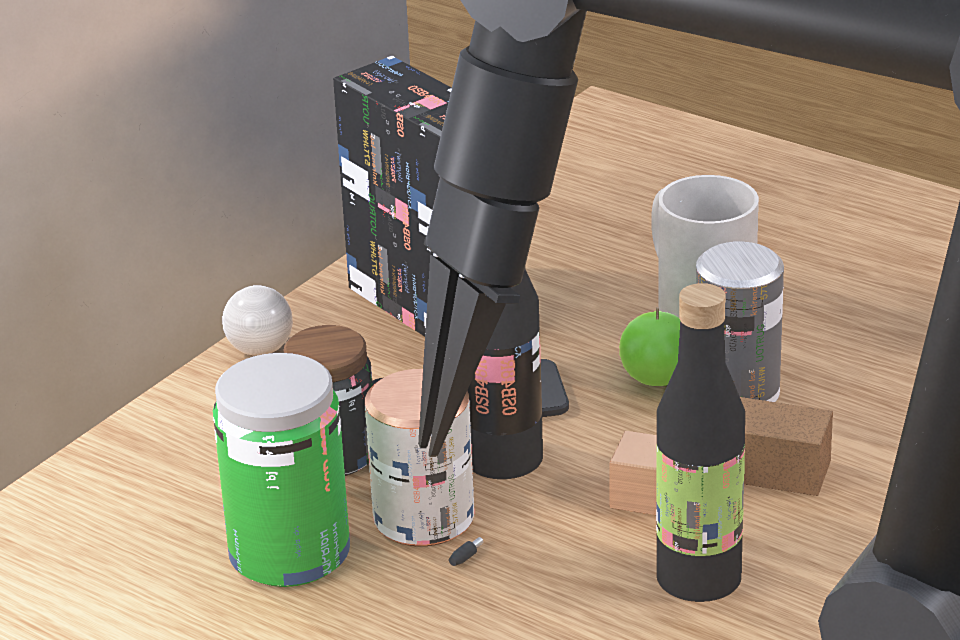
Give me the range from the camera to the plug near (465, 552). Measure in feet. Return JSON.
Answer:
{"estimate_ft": 5.8}
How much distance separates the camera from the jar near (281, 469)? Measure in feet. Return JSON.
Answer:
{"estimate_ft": 5.6}
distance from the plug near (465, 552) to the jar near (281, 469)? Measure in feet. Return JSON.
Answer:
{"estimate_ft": 0.5}
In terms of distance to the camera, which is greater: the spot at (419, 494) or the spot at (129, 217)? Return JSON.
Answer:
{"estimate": "spot at (129, 217)"}
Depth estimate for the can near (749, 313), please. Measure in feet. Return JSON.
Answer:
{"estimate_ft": 6.1}
